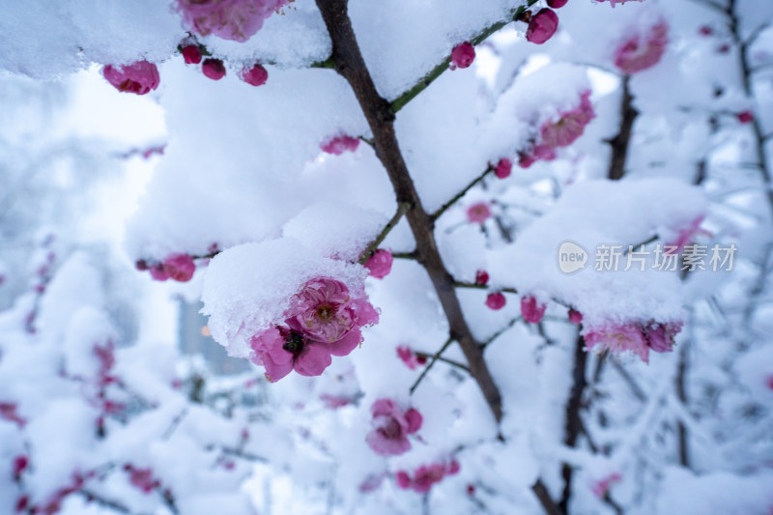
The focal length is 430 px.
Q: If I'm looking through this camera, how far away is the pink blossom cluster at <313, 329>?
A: 0.147 meters.
